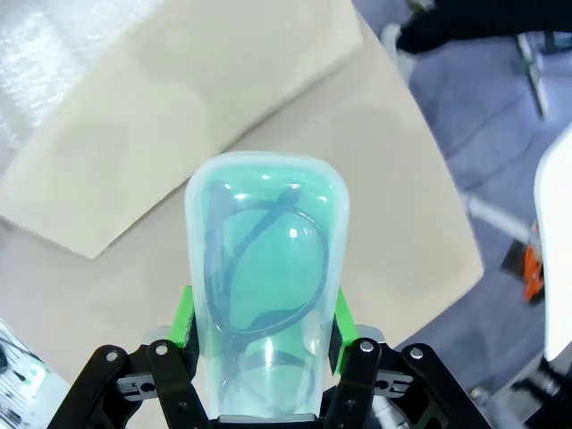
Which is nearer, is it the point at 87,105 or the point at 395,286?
the point at 87,105

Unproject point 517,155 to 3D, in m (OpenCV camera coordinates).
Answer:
(1.200, -0.345, 1.350)

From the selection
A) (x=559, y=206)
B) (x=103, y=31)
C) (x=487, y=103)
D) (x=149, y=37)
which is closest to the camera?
(x=149, y=37)

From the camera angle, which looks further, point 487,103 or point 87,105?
point 487,103

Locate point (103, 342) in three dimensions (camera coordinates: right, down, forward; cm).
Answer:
(-23.6, 15.6, 35.0)

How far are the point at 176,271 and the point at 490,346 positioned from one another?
2.260m

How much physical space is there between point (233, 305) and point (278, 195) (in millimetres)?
43

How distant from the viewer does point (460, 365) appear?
1.798 metres

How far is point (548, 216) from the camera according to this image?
0.406 m

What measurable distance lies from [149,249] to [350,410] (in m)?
0.295

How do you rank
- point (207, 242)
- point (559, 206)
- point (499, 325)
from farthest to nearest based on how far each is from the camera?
point (499, 325), point (559, 206), point (207, 242)

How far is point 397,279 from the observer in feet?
1.246

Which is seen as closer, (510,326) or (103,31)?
(103,31)

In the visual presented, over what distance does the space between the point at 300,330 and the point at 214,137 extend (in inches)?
7.57

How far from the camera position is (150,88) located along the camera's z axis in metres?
0.199

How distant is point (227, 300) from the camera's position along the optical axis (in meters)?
0.115

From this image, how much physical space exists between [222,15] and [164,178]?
14.3cm

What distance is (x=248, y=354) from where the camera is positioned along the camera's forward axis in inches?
4.67

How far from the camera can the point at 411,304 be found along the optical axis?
1.305ft

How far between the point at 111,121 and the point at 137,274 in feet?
0.608

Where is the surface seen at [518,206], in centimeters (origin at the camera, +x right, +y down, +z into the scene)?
(127.4, -8.5, 145.2)

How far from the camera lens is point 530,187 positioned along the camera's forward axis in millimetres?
1426

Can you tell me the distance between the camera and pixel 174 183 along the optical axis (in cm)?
27.5
